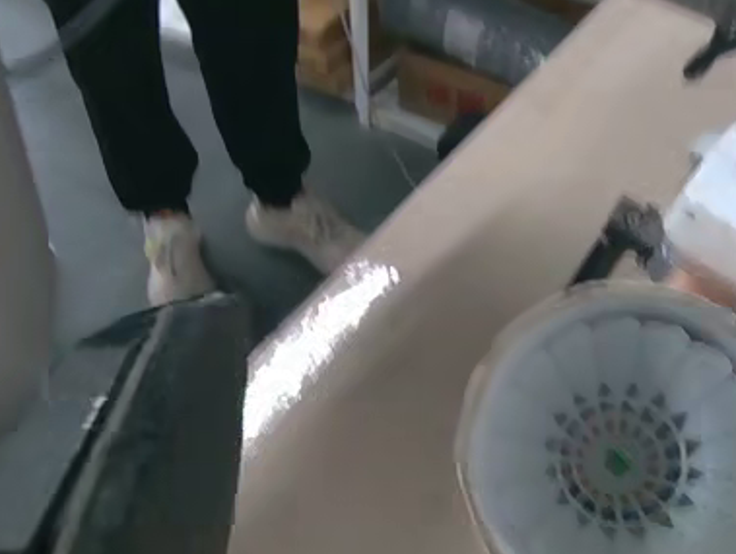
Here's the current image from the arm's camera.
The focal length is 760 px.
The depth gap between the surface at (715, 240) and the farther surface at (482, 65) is 90.8 centimeters.
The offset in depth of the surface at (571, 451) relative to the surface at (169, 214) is -88.7 centimeters.
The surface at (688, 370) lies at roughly 19.2 centimeters from the camera.
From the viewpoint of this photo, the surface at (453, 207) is 37.2 centimeters away.
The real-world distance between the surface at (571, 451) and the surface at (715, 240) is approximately 6.9 centimeters.
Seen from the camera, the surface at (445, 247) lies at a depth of 35.3 centimeters.
